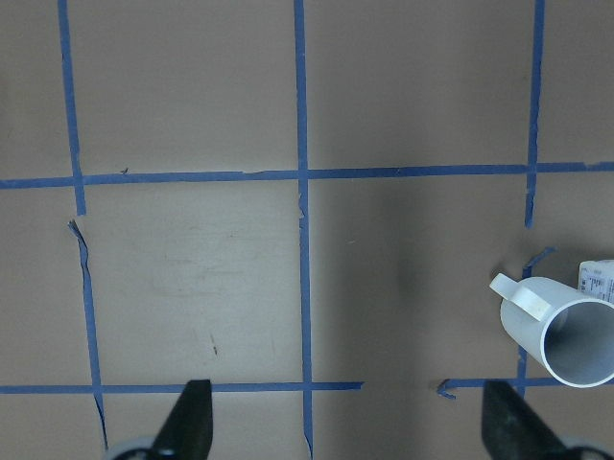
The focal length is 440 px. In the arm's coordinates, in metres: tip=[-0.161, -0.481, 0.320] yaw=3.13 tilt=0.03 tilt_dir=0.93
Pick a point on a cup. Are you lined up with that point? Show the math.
Cup: pixel (563, 326)
Going straight down, the gripper lands at: (327, 245)
Gap right in the picture ≈ 0.255 m
Gap up in the picture ≈ -0.090 m
Picture right, in the arm's axes = (cos(yaw), sin(yaw)) = (cos(3.13), sin(3.13)) = (-1.000, 0.012)
Picture up, in the arm's axes = (-sin(yaw), cos(yaw)) = (-0.012, -1.000)
Move = gap right × picture right + gap up × picture up = 0.255 × (-1.000, 0.012) + (-0.090) × (-0.012, -1.000) = (-0.254, 0.093) m
New position = tip + move = (-0.161, -0.481) + (-0.254, 0.093) = (-0.415, -0.388) m
Length of the move = √((-0.254)² + 0.093²) = 0.270 m
Lined up (within 0.02 m)? 0.270 ≥ 0.02, so no
